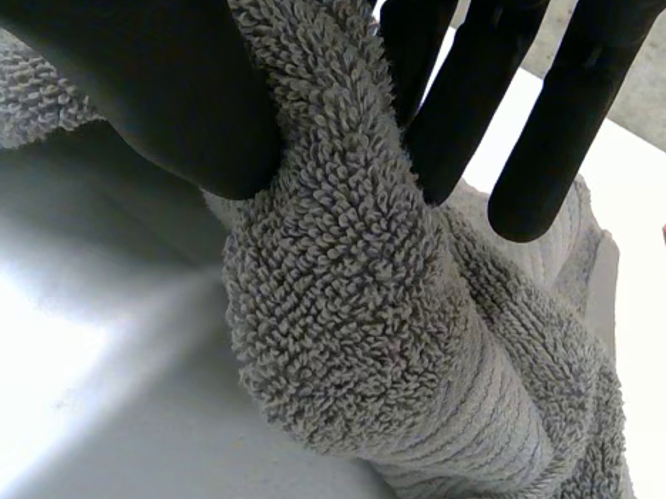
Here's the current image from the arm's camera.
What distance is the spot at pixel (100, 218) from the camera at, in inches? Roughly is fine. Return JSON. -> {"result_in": 8}
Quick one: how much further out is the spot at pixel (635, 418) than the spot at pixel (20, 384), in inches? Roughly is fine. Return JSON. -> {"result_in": 3}
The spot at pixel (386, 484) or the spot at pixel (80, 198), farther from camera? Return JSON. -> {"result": "spot at pixel (80, 198)"}
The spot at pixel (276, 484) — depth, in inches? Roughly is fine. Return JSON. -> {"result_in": 6}
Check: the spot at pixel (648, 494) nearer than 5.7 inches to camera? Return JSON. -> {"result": false}
